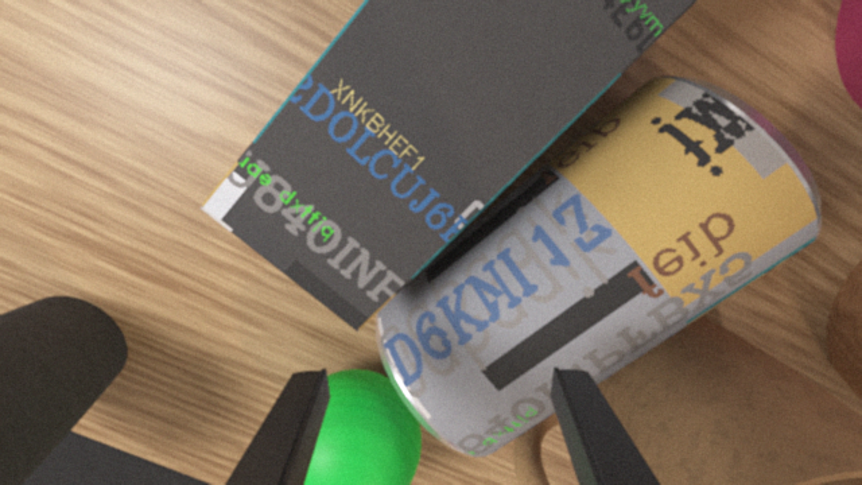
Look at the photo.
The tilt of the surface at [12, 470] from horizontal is 87 deg.
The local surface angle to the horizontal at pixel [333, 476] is 23 deg.
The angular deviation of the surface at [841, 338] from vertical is 13 deg.
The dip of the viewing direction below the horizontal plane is 71 deg.
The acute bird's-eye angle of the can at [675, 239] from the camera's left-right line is 41 deg.
